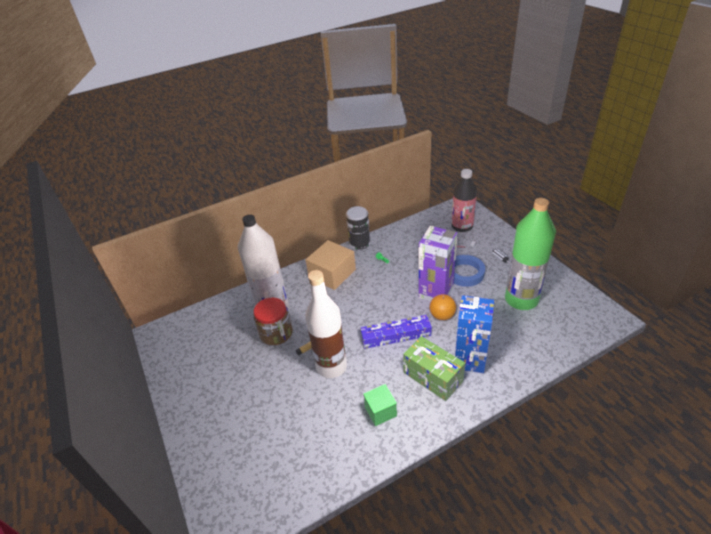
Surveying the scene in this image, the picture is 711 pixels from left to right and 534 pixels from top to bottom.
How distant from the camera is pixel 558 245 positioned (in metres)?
2.577

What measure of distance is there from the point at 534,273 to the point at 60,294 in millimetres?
995

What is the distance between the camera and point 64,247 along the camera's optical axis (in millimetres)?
926

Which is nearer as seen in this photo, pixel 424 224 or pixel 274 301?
pixel 274 301

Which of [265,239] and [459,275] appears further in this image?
[459,275]

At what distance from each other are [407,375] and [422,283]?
262mm

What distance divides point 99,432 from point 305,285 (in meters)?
0.828

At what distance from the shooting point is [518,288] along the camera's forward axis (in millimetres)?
1263

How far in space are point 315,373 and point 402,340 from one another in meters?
0.232

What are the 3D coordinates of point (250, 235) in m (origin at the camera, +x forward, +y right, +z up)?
(1.176, -0.248, 0.074)

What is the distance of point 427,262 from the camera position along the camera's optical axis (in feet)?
4.156

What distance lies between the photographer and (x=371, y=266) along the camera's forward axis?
58.07 inches

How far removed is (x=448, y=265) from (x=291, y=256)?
707 millimetres

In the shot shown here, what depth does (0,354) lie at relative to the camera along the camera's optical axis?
231.0cm

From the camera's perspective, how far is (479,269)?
1.396 metres

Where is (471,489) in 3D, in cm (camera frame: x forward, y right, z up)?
(169.0, 39.3, -75.4)

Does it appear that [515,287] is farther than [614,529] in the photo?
No

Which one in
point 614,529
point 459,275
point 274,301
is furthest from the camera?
point 614,529

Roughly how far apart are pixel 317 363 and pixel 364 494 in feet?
1.007

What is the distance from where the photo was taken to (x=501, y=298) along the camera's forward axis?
4.396ft

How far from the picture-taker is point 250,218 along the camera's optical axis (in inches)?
45.94

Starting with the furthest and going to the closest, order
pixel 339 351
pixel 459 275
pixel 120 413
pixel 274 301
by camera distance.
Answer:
pixel 459 275 → pixel 274 301 → pixel 339 351 → pixel 120 413

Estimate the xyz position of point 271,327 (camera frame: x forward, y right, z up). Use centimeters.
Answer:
(122.7, -20.7, -15.0)
